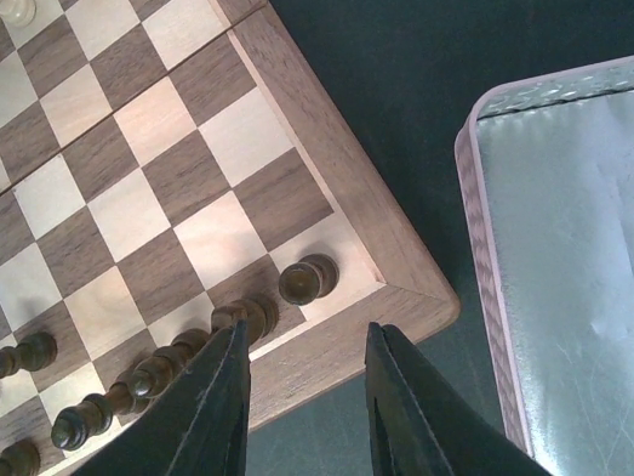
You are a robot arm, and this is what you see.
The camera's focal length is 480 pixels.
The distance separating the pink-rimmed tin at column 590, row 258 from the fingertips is 13.7 cm.
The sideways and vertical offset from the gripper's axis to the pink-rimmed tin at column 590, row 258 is 10.8 cm right and 3.0 cm down.
